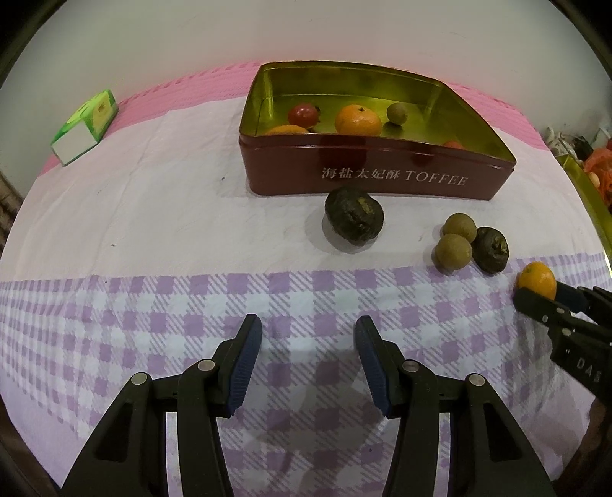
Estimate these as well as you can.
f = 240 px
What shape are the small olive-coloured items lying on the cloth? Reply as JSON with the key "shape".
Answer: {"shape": "round"}
Does the mandarin near (358, 120) appear deeper in the image than the small olive fruit near (397, 112)? Answer yes or no.
Answer: no
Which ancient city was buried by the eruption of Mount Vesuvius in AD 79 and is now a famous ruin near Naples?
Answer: The city was Pompeii.
What's the distance to the point at (456, 313) from the camera position in mm?
Answer: 128 mm
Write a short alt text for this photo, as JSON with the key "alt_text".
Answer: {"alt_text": "Robot grippers at a table with a checked cloth, where assorted fruit lies in and around an open container"}
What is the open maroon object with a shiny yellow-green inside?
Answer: A toffee tin
Depth to the point at (239, 221), please. Measure in mm.
Answer: 157 mm
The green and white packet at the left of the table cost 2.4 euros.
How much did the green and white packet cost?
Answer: The green and white packet cost 2.4 euros.
Compute the depth of the small red fruit near (303, 116) in camera coordinates. Measure in mm.
Answer: 186 mm
